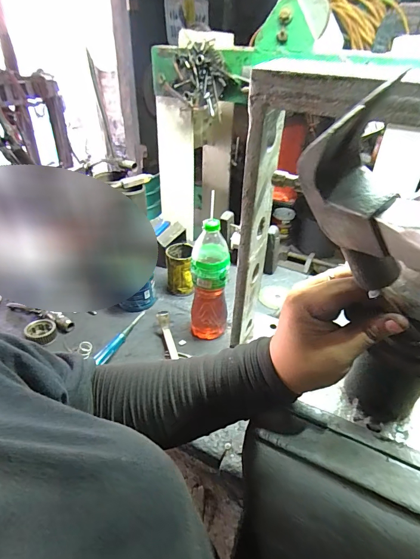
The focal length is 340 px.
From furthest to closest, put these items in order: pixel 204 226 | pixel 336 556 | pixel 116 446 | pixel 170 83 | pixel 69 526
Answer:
1. pixel 170 83
2. pixel 204 226
3. pixel 336 556
4. pixel 116 446
5. pixel 69 526

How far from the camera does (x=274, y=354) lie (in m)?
0.27

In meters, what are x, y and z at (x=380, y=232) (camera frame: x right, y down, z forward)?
(0.078, -0.021, 0.157)

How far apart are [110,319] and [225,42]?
0.89 m

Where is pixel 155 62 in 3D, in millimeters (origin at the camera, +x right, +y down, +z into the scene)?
(-159, -633, 1003)

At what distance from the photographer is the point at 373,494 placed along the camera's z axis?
0.854 ft

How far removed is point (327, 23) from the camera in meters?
0.90

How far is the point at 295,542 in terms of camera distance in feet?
0.86

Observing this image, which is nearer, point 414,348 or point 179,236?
point 414,348

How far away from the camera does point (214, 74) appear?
885 millimetres

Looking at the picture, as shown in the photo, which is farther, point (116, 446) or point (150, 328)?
point (150, 328)

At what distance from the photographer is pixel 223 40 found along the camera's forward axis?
3.429ft

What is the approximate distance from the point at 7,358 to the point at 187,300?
2.075ft

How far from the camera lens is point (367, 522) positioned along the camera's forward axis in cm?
25.3

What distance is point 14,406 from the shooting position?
0.21 m

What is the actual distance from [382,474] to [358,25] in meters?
1.15

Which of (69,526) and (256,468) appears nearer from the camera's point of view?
(69,526)

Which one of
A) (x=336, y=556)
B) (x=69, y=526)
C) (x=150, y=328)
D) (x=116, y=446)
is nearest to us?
(x=69, y=526)

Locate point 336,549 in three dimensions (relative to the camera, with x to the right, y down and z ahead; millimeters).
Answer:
(93, 198, 252)

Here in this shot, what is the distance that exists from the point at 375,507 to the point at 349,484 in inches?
0.84

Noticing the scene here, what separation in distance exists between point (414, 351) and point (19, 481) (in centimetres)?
26.5

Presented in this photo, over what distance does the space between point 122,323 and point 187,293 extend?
0.582 ft

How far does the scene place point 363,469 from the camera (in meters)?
0.27
